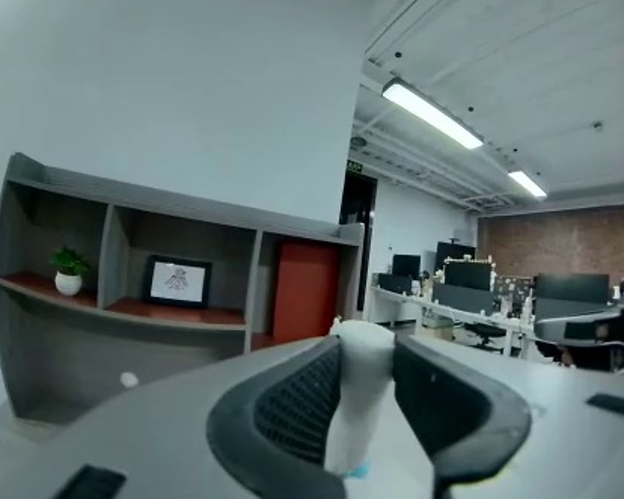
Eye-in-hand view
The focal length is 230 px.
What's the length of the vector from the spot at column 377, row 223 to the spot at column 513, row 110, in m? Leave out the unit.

2.78

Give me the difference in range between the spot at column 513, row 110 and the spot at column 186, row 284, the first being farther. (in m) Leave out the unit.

0.97

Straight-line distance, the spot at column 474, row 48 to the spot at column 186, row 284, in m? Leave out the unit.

2.26

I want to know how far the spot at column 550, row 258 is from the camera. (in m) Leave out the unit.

2.90

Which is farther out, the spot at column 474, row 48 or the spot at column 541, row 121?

spot at column 541, row 121

